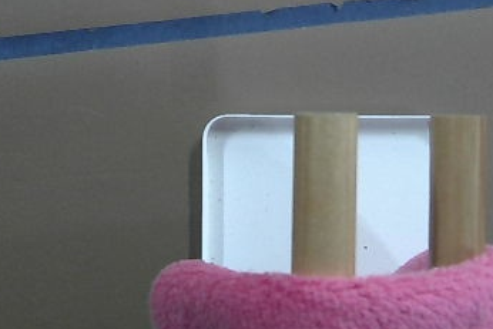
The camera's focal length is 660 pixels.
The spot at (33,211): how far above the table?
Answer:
Its height is 0 mm.
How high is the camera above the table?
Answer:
The camera is at 291 mm.
